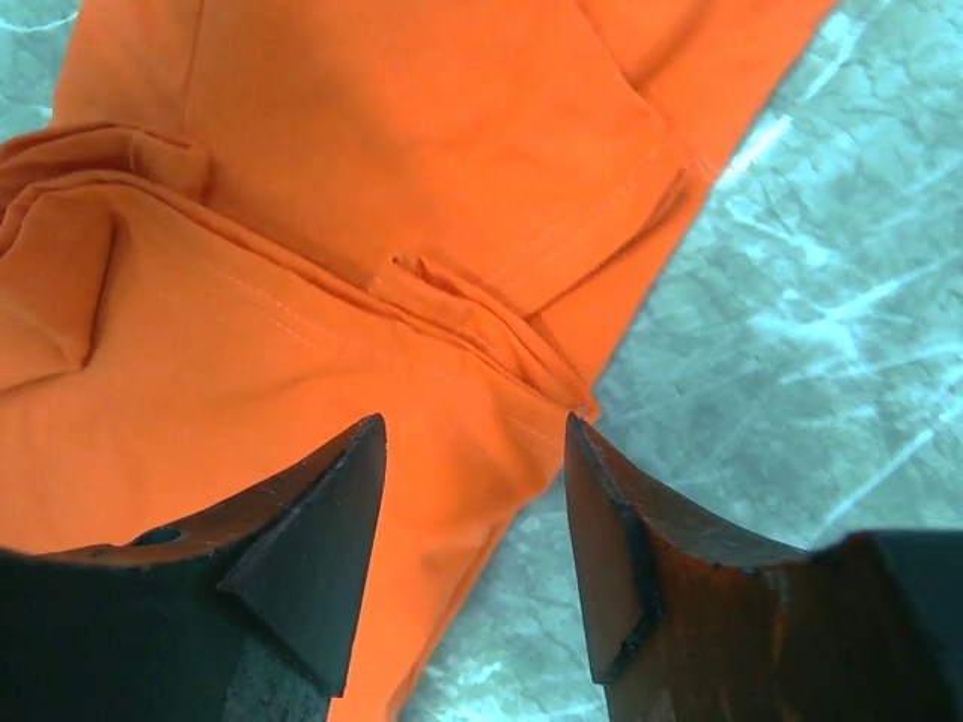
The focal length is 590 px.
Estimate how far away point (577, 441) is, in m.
0.127
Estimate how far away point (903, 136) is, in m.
0.184
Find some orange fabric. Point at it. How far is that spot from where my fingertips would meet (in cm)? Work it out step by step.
Where the fingertips would meet: at (471, 431), depth ~ 14.9 cm
Orange fabric: at (306, 217), depth ~ 19.7 cm
Forward = object depth - fingertip depth = 19.7 - 14.9 = 4.8 cm
Right of the fingertips ~ -5.7 cm
Down from the fingertips ~ -6.5 cm
Distance = sqrt(forward**2 + right**2 + down**2) = sqrt(4.8**2 + (-5.7)**2 + (-6.5)**2) = 9.9 cm
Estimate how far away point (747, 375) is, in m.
0.201
